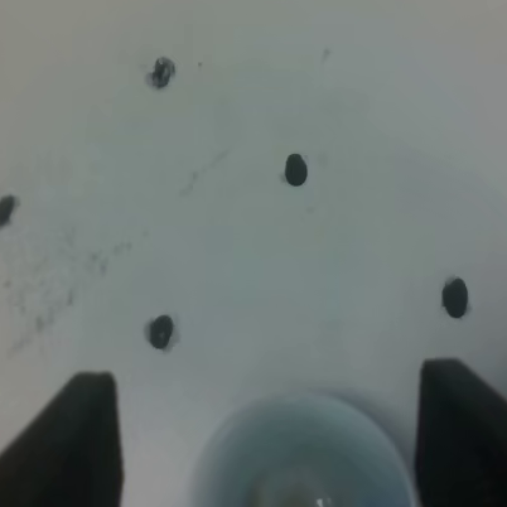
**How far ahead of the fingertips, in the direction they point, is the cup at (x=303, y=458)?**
About 0.078 m.

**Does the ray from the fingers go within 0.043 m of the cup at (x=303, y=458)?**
Nope.

